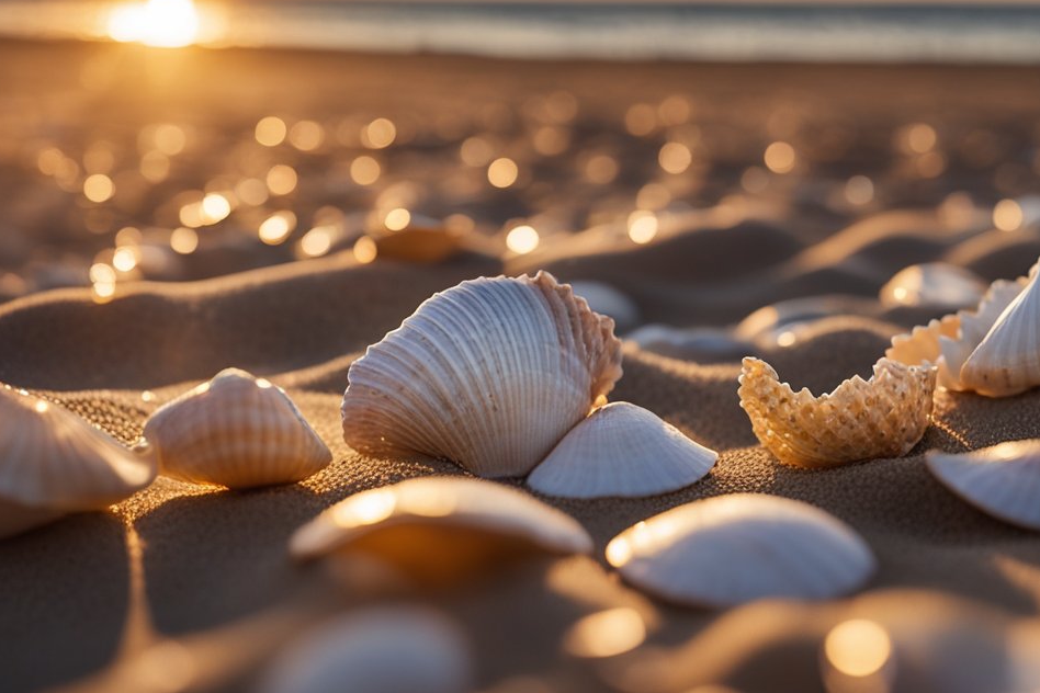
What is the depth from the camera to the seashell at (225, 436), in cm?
26.3
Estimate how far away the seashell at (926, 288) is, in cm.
46.0
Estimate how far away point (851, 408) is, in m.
0.278
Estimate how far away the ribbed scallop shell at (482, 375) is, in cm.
28.2
